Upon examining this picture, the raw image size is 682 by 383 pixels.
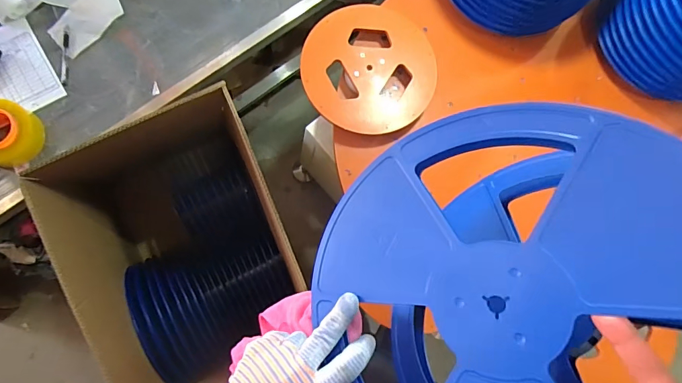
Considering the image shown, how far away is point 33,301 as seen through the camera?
1.081 metres

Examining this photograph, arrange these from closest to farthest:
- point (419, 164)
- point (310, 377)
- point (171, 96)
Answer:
point (310, 377) < point (419, 164) < point (171, 96)

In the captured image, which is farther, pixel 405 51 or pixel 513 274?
pixel 405 51

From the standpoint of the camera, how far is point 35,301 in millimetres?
1092

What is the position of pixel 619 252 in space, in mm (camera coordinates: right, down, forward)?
(193, 43, 286)

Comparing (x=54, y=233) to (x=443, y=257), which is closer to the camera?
(x=443, y=257)

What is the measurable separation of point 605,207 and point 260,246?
0.748m

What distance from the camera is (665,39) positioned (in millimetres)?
807

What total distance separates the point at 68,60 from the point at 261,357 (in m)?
0.846

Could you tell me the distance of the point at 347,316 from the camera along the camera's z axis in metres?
0.344

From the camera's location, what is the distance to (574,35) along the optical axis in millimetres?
918

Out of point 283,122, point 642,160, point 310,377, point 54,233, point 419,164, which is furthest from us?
point 283,122

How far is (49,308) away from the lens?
1.154 meters

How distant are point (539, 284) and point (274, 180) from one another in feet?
3.402

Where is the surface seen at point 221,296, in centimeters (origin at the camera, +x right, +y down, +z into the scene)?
(-28.3, 24.7, 88.5)

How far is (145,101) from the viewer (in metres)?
0.828

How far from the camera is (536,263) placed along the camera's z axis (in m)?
0.302

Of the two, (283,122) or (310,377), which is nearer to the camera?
(310,377)

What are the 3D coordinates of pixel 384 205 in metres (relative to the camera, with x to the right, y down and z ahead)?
(0.040, 0.014, 0.369)

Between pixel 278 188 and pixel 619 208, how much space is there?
1054 millimetres

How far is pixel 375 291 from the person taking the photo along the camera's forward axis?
0.353 meters

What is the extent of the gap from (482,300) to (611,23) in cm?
84.7

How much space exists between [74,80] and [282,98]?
0.659 metres
